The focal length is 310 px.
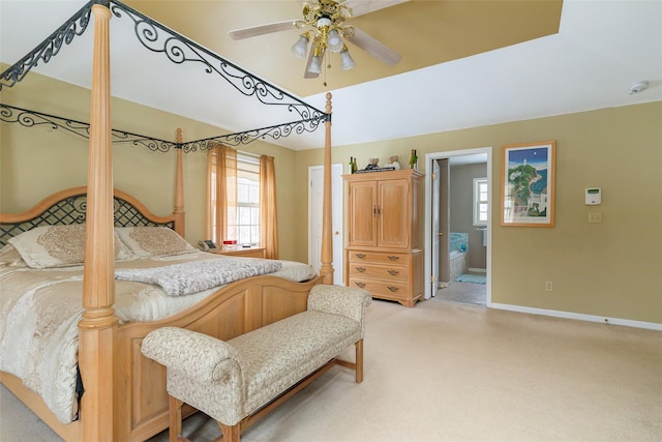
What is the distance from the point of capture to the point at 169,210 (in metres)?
3.80

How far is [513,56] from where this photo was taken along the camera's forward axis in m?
2.86

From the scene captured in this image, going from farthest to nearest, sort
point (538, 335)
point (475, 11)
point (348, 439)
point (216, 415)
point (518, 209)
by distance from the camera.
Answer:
point (518, 209), point (538, 335), point (475, 11), point (348, 439), point (216, 415)

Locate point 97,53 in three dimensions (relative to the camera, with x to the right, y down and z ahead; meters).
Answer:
(-1.02, -0.73, 1.36)

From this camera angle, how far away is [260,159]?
16.2 ft

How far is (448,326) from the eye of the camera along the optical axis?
137 inches

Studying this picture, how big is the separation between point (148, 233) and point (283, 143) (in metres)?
2.94

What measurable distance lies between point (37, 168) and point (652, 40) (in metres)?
5.35

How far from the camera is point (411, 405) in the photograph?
200 centimetres

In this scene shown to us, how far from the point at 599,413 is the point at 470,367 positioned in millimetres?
796

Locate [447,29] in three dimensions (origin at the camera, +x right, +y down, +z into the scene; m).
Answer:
(0.95, -1.56, 2.52)

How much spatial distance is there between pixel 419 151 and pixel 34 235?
14.5ft

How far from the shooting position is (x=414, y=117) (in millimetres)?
4176

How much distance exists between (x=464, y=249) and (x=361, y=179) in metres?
3.76

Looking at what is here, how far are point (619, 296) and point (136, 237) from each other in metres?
5.21

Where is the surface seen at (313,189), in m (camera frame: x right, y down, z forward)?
(-0.31, -0.57, 5.67)

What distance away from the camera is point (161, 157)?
12.2 feet

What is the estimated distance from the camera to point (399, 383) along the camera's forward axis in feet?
7.44

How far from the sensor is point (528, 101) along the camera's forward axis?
3.55m

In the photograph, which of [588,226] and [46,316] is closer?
[46,316]

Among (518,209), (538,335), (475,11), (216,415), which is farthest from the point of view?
(518,209)

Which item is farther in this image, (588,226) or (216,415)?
(588,226)

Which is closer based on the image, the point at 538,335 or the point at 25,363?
the point at 25,363
